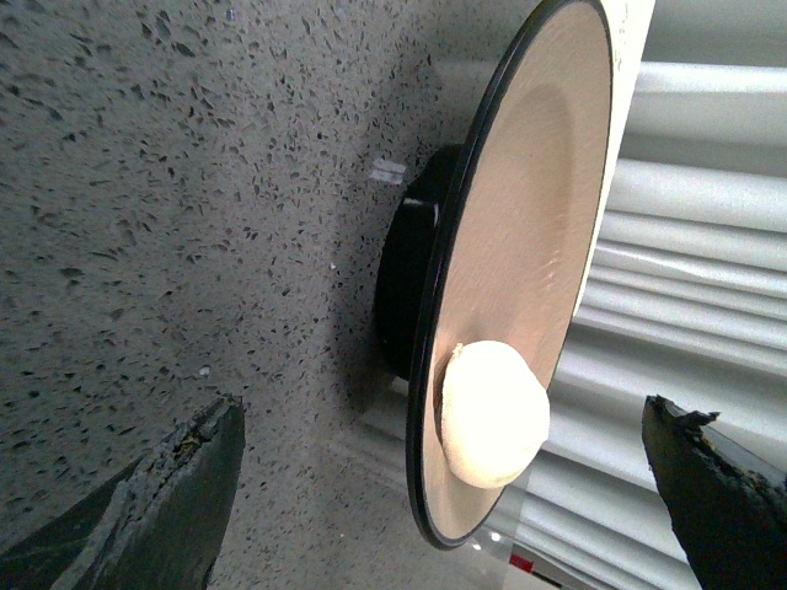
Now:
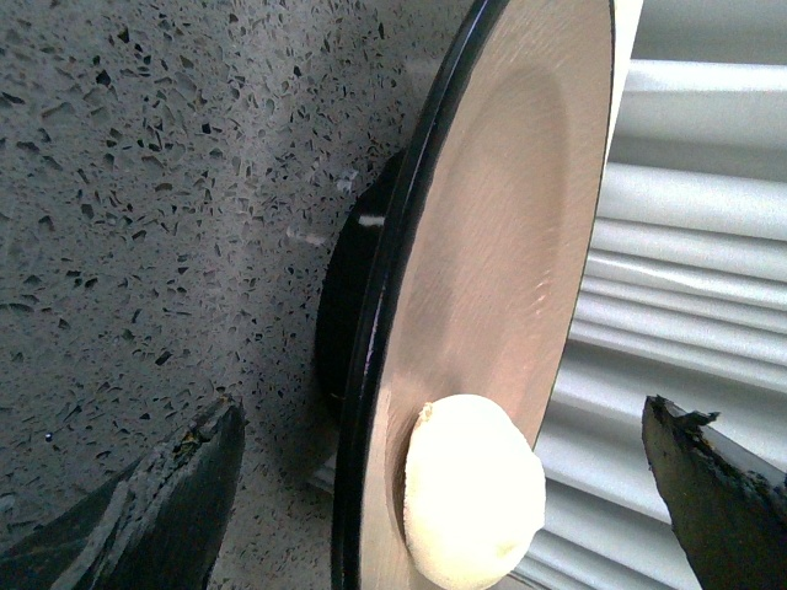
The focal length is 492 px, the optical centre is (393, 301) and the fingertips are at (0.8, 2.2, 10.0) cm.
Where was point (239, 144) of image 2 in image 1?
[336, 146]
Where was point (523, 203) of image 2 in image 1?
[536, 192]
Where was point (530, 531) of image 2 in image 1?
[536, 441]
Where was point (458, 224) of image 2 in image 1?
[483, 208]
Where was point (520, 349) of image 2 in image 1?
[533, 317]
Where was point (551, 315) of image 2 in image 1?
[560, 289]
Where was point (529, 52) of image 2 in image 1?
[543, 74]
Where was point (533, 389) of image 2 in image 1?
[542, 352]
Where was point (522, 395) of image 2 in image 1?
[533, 356]
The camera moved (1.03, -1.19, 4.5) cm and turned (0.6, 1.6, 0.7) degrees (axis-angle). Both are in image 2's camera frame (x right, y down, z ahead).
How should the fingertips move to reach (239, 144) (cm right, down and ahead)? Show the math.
Same point in image 1: (336, 146)
Lens distortion: small
Corrected for the turn = (336, 146) rotated by (-0.6, -1.6, -0.7) degrees = (320, 152)
Disparity in x = 320 - 239 = 81 px
Pixels from centre = 320 - 393 = -73 px
Depth = (focal length * move right - pixels from centre * move ahead) / disparity = (492 * 1.03 - (-73) * 4.5) / 81 = (506.76 - (-328.5)) / 81 = 835.26 / 81 = 10.3 cm
Right of the camera = (x - centre x) * depth / focal length = (239 - 393) * 10.3 / 492 = -3.2 cm
Down from the camera = (y - centre y) * depth / focal length = (144 - 301) * 10.3 / 492 = -3.3 cm
Offset = (right, down, depth) - fingertips = (-3.2, -3.3, 10.3) - (0.8, 2.2, 10.0) = (-4.0, -5.5, 0.3) cm
If I closed now, would that point be between the fingertips? no
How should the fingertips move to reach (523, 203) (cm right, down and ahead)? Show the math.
Same point in image 1: (536, 192)
Lens distortion: small
Corrected for the turn = (536, 192) rotated by (-0.6, -1.6, -0.7) degrees = (520, 197)
Disparity in y = 197 - 203 = -6 px, too small to triangulate
Estimated depth ~ 20.5 cm
Right of the camera = (x - centre x) * depth / focal length = (523 - 393) * 20.5 / 492 = 5.4 cm
Down from the camera = (y - centre y) * depth / focal length = (203 - 301) * 20.5 / 492 = -4.1 cm
Offset = (right, down, depth) - fingertips = (5.4, -4.1, 20.5) - (0.8, 2.2, 10.0) = (4.6, -6.3, 10.5) cm
If I closed now, would that point be between the fingertips? no
